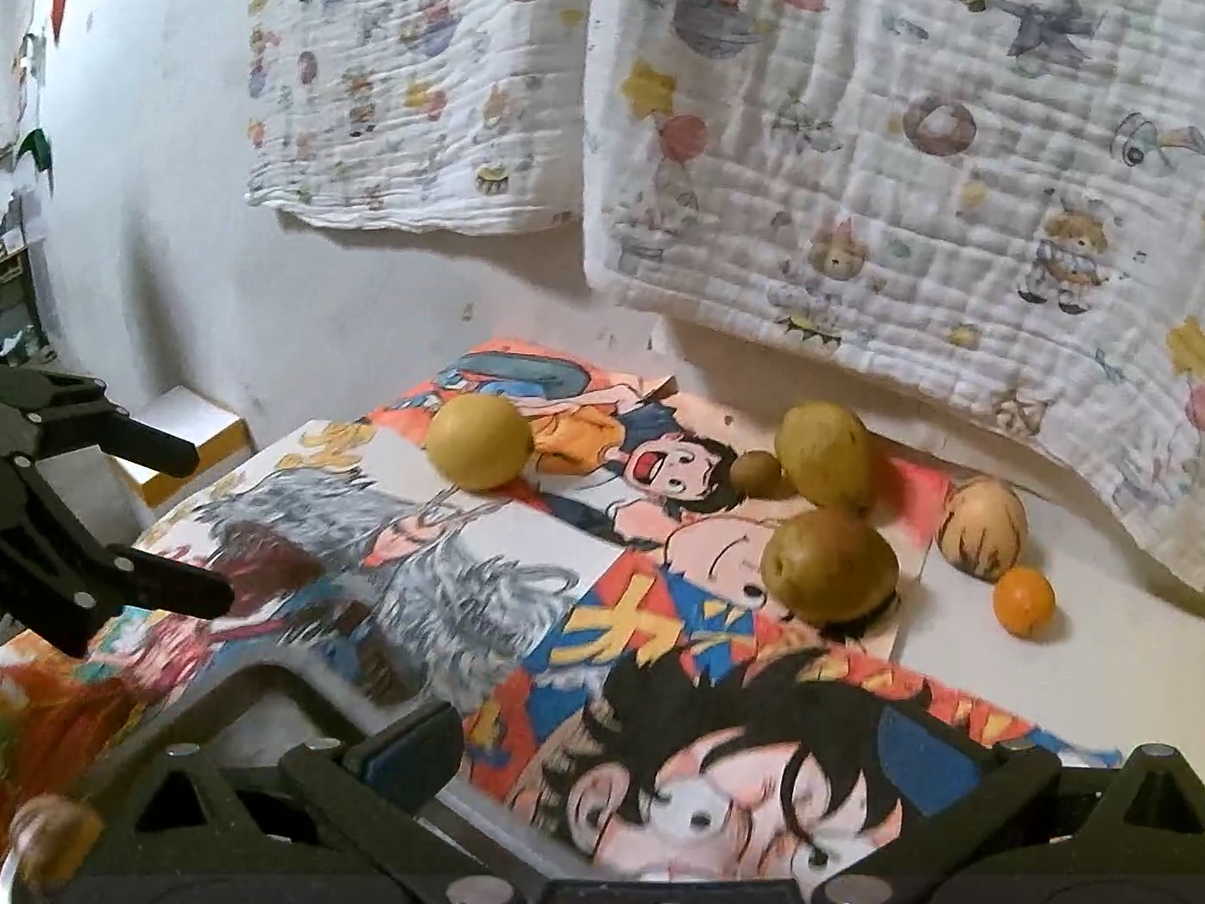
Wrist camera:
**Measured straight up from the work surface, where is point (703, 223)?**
5.7 in

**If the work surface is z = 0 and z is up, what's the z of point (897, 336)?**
4.0 in

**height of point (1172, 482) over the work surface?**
3.6 in

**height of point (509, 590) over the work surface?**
0.0 in

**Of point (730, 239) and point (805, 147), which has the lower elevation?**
point (730, 239)

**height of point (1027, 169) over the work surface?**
8.3 in

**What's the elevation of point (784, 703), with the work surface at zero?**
0.0 in

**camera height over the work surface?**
8.6 in

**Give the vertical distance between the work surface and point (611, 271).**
4.5 in

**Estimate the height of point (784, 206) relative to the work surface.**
6.2 in

